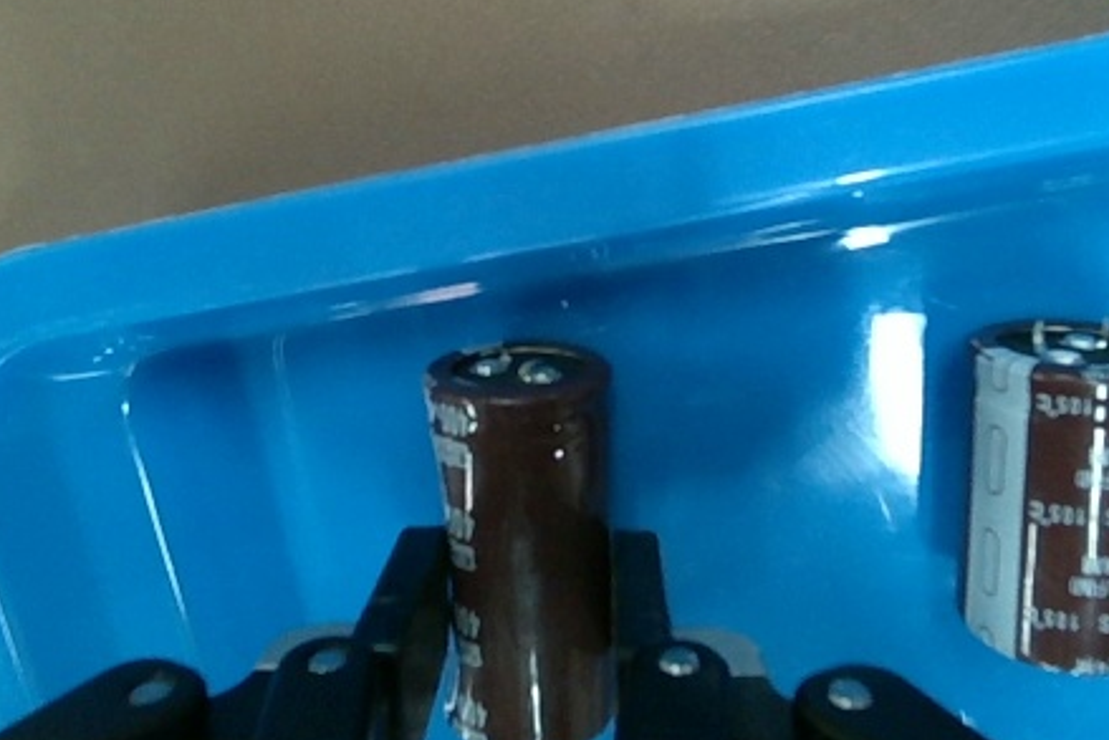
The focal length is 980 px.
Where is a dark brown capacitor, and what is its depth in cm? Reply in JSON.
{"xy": [519, 407], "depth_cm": 14.0}
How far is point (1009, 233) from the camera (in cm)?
15.6
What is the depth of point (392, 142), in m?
0.169
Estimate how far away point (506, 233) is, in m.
0.134
